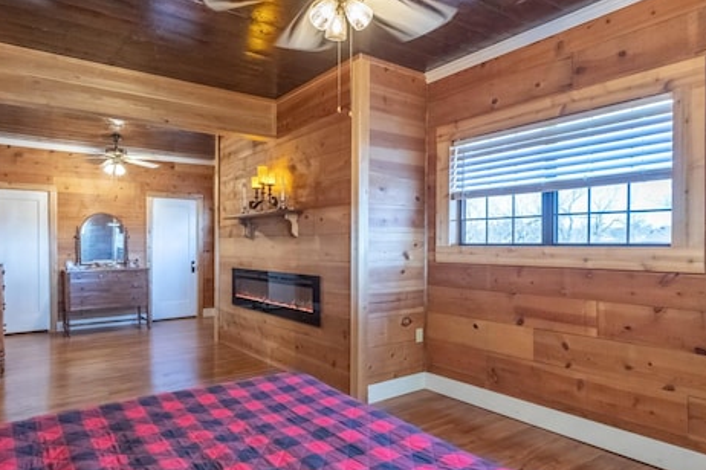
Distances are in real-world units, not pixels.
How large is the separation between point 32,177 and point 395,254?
17.0ft

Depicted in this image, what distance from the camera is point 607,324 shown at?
292cm

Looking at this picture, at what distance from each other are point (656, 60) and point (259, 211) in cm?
315

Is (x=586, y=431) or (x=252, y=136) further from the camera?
(x=252, y=136)

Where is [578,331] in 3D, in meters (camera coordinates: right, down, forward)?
(1.40, 0.62, 3.05)

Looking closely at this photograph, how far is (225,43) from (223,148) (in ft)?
7.56

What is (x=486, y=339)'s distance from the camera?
3.55 meters

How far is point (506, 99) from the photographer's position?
137 inches

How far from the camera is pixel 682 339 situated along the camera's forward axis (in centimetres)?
266

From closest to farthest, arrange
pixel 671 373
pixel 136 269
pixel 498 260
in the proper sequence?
pixel 671 373, pixel 498 260, pixel 136 269

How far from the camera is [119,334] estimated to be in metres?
5.69

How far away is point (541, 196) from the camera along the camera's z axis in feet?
10.9

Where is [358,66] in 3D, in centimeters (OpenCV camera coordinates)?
(2, -128, 355)

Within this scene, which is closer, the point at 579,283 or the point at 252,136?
the point at 579,283

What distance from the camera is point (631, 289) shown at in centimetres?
283

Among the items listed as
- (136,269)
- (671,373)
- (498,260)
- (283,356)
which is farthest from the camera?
(136,269)

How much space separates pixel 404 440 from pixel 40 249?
6168 mm

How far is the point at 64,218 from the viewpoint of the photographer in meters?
6.05

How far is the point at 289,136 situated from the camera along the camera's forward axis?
431cm

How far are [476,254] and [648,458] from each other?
1.59 meters

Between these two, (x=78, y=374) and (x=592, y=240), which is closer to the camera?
(x=592, y=240)

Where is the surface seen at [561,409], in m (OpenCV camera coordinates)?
(1.33, 1.14, 3.12)

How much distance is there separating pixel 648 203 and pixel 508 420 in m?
1.67
